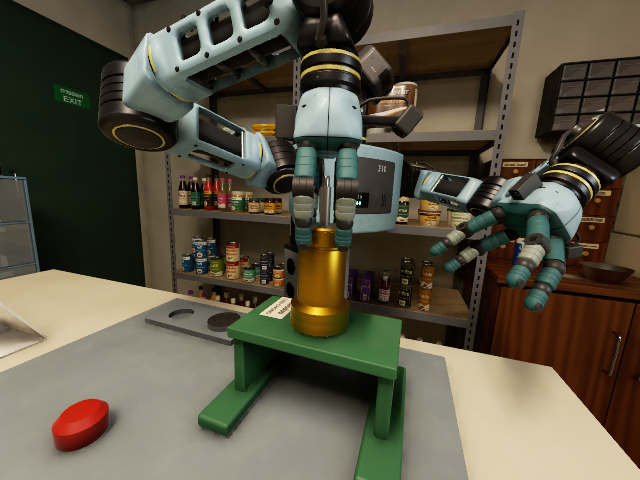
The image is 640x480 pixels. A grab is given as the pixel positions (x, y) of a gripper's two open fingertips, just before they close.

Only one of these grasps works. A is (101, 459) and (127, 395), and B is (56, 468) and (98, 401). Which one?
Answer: B

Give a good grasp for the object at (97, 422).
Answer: [[35, 451], [123, 411]]

